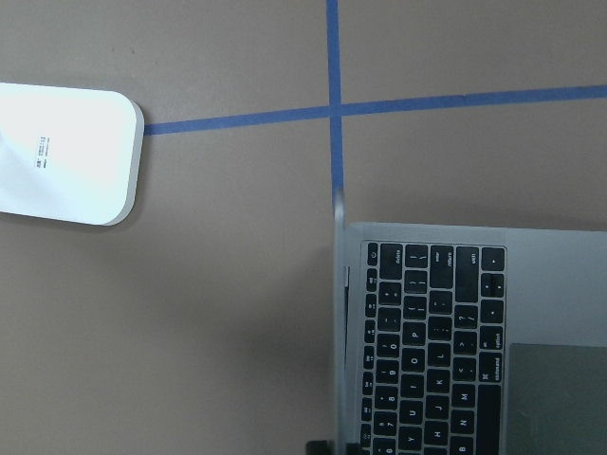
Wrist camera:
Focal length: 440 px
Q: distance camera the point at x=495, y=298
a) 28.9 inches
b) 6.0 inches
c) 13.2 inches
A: c) 13.2 inches
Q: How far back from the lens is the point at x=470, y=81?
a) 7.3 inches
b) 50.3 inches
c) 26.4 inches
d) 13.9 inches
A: d) 13.9 inches
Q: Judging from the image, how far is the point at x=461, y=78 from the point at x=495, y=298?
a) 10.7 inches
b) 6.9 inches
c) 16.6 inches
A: b) 6.9 inches
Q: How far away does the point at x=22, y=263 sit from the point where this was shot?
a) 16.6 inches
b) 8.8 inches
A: a) 16.6 inches
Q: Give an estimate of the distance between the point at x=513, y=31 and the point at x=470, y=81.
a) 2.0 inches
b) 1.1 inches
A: a) 2.0 inches
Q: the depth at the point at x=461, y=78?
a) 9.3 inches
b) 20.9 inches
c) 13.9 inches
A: c) 13.9 inches
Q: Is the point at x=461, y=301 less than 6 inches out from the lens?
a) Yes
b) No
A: b) No
